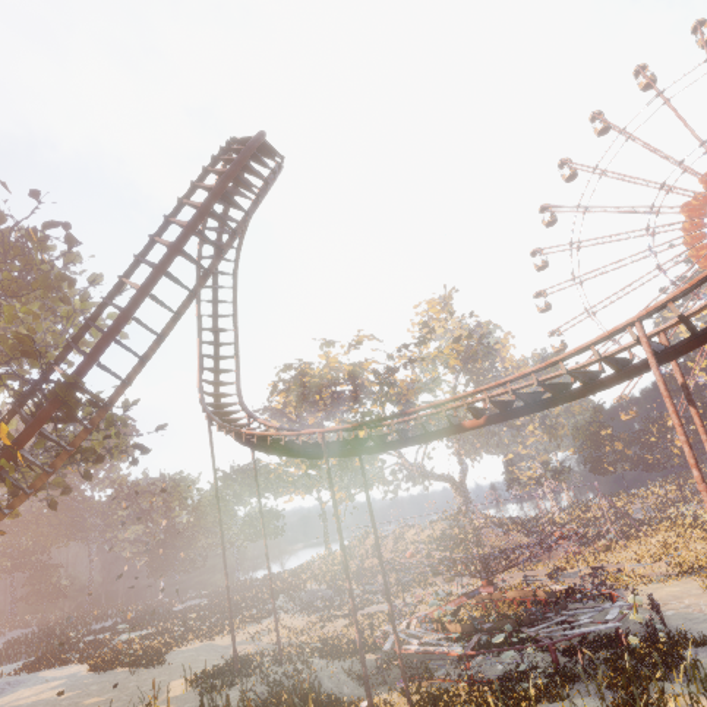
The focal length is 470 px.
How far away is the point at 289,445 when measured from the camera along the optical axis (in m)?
18.0

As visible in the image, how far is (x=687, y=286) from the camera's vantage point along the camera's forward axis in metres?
11.1

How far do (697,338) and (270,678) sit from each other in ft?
63.3

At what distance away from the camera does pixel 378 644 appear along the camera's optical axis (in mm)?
22280

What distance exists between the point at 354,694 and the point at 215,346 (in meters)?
19.1

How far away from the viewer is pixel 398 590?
40.5 metres

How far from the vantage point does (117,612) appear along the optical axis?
167 feet

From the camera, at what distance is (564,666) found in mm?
16046

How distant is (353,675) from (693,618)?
14.6 meters

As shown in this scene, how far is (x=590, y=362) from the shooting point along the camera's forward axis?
47.5 ft

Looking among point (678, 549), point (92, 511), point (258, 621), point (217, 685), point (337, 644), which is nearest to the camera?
point (217, 685)

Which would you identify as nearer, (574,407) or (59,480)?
(59,480)

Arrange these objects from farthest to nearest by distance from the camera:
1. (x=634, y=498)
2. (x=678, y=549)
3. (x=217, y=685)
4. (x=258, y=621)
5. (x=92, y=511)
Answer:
1. (x=634, y=498)
2. (x=92, y=511)
3. (x=678, y=549)
4. (x=258, y=621)
5. (x=217, y=685)

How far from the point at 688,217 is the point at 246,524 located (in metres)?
69.3

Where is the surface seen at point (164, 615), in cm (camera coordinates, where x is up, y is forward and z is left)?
(-2472, 4102, 1783)

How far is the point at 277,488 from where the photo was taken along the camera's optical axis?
73078 mm

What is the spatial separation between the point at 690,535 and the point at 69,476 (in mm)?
75293

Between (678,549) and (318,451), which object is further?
(678,549)

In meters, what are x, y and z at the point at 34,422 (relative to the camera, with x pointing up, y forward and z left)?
(-2.09, 13.34, 9.58)

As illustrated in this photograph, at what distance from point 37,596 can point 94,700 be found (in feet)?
172

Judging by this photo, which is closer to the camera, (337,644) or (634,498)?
(337,644)

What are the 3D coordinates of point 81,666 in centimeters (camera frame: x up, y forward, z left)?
(-1969, 2676, 1712)

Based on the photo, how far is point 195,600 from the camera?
5359 centimetres
